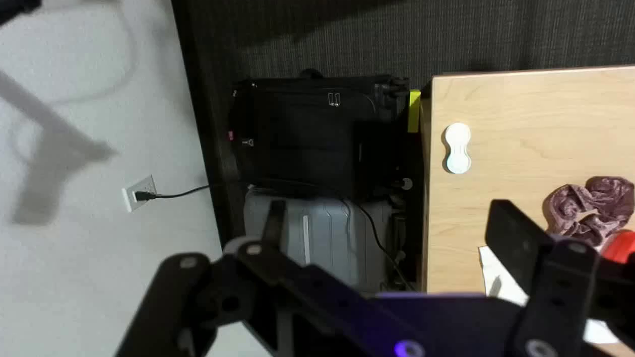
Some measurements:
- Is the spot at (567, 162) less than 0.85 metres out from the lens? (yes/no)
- yes
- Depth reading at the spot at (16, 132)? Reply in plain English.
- Estimated at 0.703 metres.
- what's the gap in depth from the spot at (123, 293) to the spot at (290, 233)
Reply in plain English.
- 0.287 metres more distance.
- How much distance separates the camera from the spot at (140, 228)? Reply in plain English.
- 1.029 metres.
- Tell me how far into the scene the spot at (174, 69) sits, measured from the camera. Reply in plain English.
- 1.184 metres or so.
